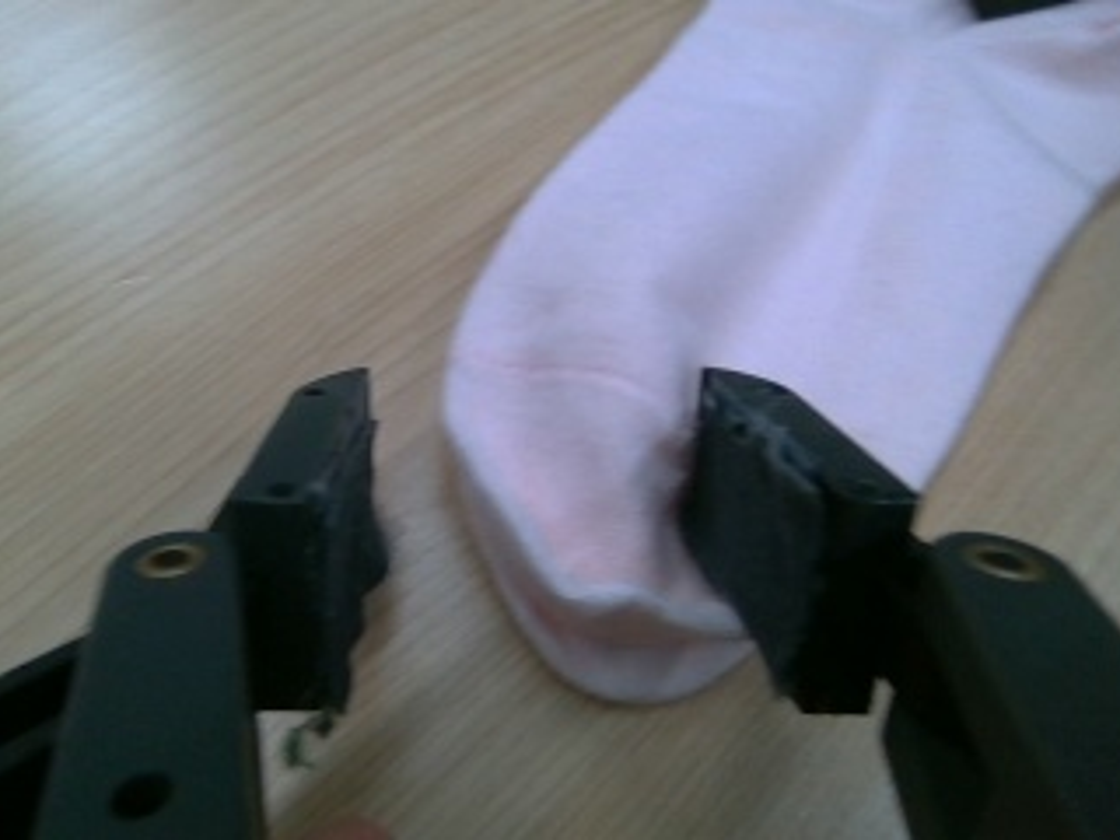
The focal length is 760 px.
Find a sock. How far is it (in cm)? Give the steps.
Pixel: (799, 222)
Endpoints: (628, 103), (964, 415)
Size in pixels = √((964 − 628)² + (415 − 103)²) = 459 px
Actual size ≈ 8.0 cm
Distance from the camera = focal length × actual size / size in pixels = 760 × 8.0 / 459 = 13.2 cm
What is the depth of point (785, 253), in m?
0.12
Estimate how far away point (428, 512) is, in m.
0.10
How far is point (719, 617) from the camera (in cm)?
8.8
